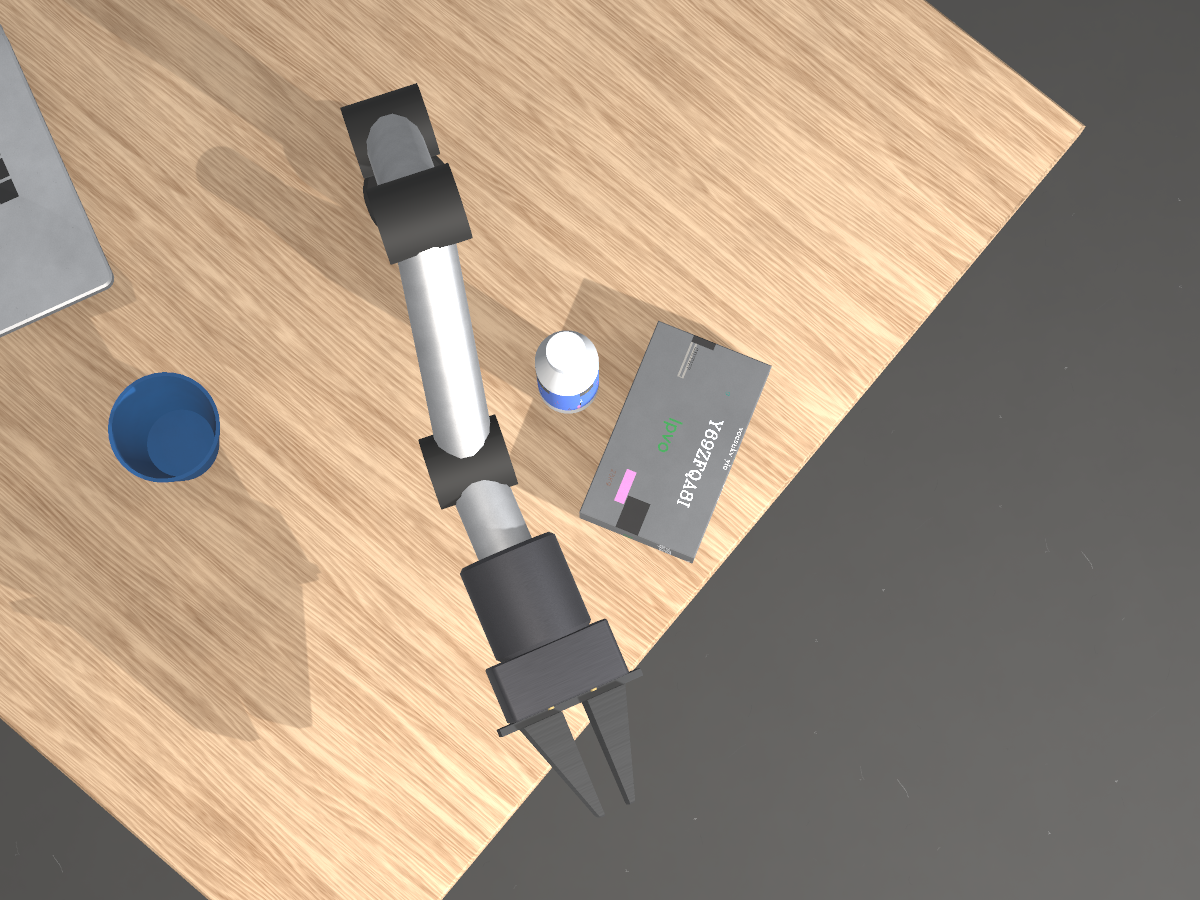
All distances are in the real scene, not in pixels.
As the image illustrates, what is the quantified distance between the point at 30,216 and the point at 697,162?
0.540 m

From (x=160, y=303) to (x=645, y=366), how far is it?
1.298 ft

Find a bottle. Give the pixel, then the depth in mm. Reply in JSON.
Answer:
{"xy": [567, 371], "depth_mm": 1777}

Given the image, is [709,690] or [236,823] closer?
[236,823]

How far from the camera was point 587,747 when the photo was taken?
2531mm

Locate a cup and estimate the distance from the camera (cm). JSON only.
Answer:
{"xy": [165, 428], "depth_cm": 189.5}

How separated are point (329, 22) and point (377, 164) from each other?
0.324m

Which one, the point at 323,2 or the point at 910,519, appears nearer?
the point at 323,2

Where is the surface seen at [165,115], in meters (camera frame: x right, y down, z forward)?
(-0.354, -0.273, 1.940)

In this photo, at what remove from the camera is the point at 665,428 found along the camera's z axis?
1.861 metres

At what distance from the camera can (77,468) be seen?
74.56 inches

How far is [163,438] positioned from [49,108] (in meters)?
0.292

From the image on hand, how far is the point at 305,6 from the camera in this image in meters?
1.955

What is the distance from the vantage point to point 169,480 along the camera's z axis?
181.3 centimetres

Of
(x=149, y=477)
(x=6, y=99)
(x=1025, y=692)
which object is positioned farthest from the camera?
(x=1025, y=692)

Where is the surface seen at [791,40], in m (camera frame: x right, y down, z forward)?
(0.157, -0.336, 1.950)

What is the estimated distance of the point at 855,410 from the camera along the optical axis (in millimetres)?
2589

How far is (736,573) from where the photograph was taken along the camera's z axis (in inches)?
100.80

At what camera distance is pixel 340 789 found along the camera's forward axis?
185.3cm
